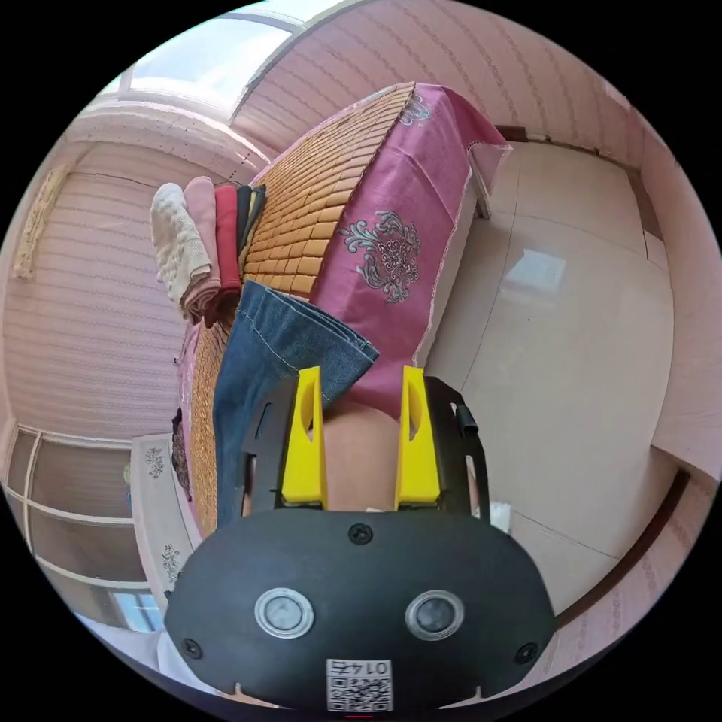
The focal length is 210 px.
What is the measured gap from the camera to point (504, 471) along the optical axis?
0.472m

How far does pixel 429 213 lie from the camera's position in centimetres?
27.6

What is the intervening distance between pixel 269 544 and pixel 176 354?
2.238 m

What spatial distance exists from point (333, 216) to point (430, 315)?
0.839ft

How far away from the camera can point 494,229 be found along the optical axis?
0.537 meters

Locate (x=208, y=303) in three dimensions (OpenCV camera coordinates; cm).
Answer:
(-31.8, -13.3, 35.3)

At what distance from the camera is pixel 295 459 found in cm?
6.9

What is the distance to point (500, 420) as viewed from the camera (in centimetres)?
50.3

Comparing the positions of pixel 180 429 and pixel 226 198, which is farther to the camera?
pixel 180 429

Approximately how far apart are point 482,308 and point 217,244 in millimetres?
705

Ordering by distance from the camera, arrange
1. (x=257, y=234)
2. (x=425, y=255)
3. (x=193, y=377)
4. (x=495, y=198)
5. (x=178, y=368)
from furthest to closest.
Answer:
(x=178, y=368) → (x=193, y=377) → (x=495, y=198) → (x=257, y=234) → (x=425, y=255)

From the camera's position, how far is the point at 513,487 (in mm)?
446

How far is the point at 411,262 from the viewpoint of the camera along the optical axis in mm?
296

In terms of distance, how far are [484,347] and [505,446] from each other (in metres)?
0.286

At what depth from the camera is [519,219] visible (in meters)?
0.480

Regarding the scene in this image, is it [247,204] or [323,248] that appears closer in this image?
[323,248]

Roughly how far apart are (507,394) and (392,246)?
49.2cm

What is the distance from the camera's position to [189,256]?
0.909ft

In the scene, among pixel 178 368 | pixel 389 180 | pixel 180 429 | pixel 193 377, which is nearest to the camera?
pixel 389 180

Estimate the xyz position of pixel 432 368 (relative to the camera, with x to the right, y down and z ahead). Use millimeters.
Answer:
(217, -1, 651)

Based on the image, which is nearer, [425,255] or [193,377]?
[425,255]

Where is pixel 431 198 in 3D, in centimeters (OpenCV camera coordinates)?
(10.8, -27.3, 26.4)

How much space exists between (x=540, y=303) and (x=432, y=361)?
0.377 metres
